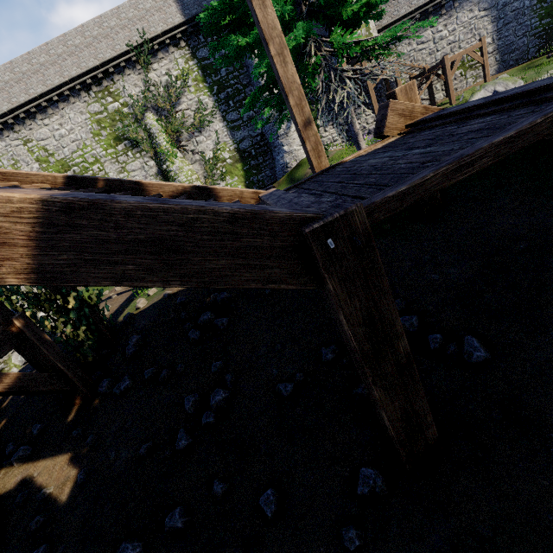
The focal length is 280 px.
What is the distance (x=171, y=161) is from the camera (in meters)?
24.2

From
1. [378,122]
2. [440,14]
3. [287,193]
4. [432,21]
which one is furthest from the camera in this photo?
[440,14]

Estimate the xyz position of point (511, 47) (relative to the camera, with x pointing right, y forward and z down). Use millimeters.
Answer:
(20251, 23781, -19731)

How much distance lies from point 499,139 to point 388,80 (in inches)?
1056

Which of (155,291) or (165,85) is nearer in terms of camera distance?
(155,291)

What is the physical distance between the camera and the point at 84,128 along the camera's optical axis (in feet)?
76.2

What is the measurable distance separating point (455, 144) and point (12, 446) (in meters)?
8.30

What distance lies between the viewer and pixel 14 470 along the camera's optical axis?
4781 mm

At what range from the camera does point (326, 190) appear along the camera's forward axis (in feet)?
10.8

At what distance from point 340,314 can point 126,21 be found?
29871 millimetres

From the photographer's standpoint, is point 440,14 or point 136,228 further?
point 440,14

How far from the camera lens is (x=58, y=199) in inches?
57.9

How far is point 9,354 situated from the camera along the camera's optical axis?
9766mm

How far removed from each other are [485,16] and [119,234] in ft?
116

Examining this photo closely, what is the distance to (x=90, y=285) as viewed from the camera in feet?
5.41

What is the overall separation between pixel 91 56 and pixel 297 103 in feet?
84.1

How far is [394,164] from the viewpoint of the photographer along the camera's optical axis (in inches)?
113

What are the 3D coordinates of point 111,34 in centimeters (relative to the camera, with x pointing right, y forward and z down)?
(-1264, 2112, -1845)

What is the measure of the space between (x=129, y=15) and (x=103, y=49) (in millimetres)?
3163

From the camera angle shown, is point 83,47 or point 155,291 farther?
point 83,47

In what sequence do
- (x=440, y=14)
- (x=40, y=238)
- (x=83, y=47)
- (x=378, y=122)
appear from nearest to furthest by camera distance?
(x=40, y=238)
(x=378, y=122)
(x=83, y=47)
(x=440, y=14)

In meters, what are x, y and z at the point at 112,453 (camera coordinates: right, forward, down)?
(-2.51, 4.24, 2.71)

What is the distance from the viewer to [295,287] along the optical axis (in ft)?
6.16
